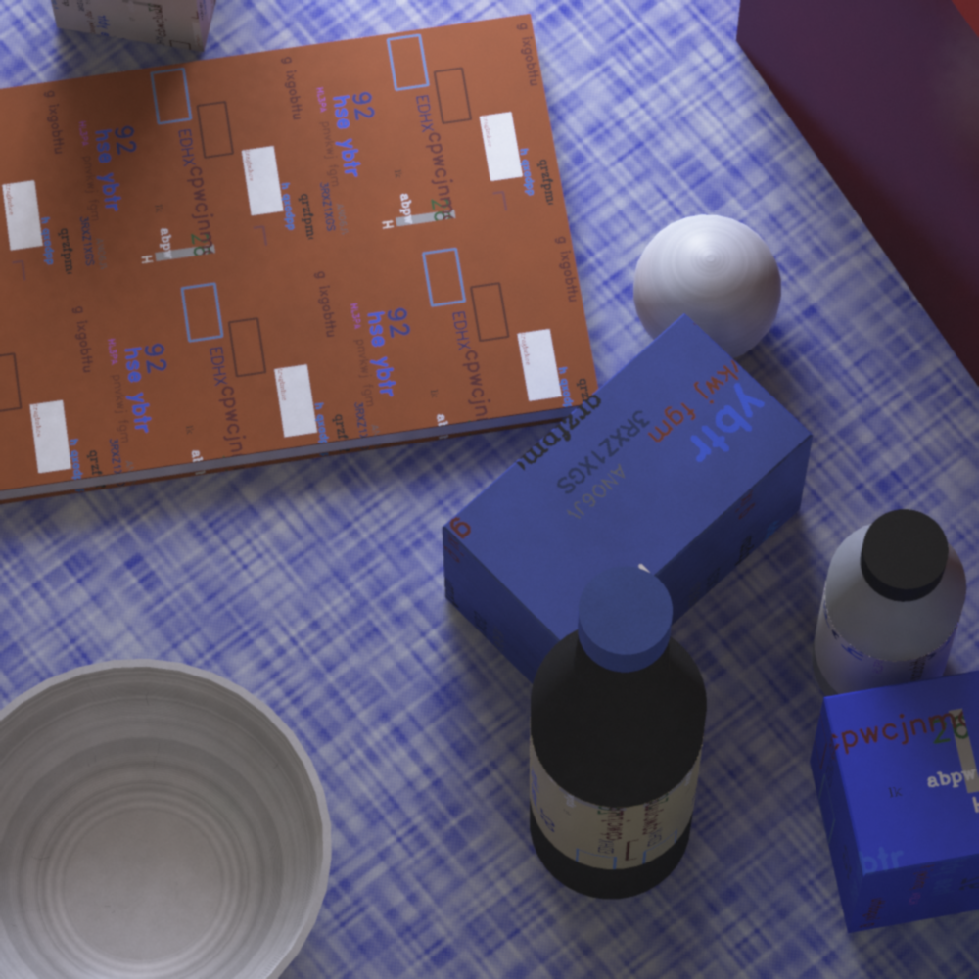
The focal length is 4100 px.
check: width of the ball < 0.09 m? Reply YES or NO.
YES.
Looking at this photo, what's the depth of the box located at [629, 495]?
1.49 m.
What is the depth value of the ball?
1.54 m.
